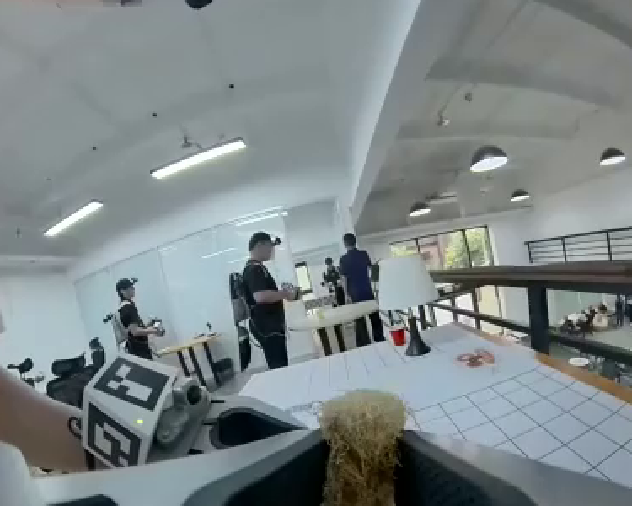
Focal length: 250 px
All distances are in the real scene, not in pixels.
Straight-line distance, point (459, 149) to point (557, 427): 5995 mm.
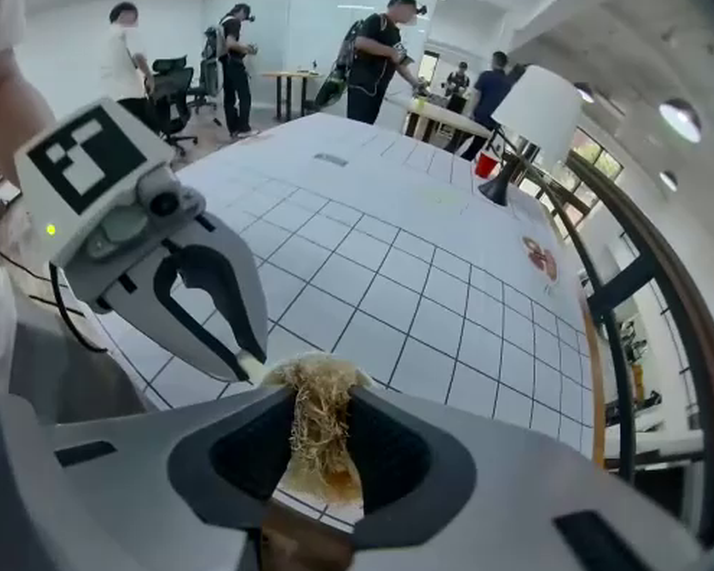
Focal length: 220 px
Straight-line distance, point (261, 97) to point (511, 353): 4565 mm.
